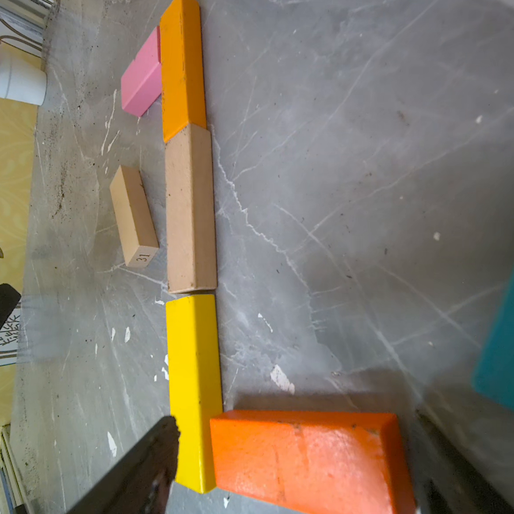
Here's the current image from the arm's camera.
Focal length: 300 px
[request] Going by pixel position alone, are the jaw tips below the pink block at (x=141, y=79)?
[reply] Yes.
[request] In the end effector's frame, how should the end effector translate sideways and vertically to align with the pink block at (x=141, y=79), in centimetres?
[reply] left 11.0, then up 10.3
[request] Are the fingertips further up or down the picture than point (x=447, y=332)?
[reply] Down.
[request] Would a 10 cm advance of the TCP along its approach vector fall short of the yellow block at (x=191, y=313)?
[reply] No.
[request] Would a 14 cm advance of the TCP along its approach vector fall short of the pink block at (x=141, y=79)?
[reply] Yes.
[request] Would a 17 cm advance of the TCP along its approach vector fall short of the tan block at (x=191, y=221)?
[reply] No.
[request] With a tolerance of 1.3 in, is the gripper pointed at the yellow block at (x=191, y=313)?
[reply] No.
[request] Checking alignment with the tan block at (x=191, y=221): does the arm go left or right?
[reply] left
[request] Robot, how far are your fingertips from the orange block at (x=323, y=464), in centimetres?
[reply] 2.0
